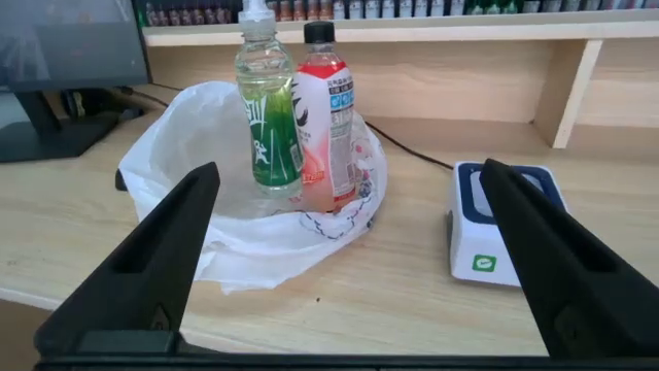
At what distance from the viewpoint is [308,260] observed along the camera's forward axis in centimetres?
31.1

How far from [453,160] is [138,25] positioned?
56.0cm

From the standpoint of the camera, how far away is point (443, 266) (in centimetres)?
33.1

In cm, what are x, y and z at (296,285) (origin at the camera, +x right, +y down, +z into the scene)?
(-3.1, 9.5, 32.1)

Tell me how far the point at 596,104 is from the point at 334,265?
0.53 metres

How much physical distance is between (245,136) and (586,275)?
42.5cm

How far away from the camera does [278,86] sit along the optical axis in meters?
0.37

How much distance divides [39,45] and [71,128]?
16.6 cm

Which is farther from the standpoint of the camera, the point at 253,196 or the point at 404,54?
the point at 404,54

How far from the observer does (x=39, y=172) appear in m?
0.56

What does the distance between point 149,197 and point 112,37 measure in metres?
0.40

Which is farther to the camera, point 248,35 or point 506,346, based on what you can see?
point 248,35

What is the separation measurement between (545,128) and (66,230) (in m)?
0.71

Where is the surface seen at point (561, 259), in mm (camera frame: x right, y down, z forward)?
(56, 18, 80)

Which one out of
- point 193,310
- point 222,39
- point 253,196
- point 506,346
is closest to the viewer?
point 506,346

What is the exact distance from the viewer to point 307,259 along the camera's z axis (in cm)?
31.2

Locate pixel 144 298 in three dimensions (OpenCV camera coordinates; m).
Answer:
(-0.039, 0.024, 0.072)

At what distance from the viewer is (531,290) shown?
0.09 metres

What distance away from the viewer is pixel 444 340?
270mm

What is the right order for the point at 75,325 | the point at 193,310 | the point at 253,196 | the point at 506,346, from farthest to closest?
1. the point at 253,196
2. the point at 193,310
3. the point at 506,346
4. the point at 75,325

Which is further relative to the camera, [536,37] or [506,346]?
[536,37]

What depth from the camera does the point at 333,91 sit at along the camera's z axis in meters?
0.32

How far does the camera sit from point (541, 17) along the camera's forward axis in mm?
501
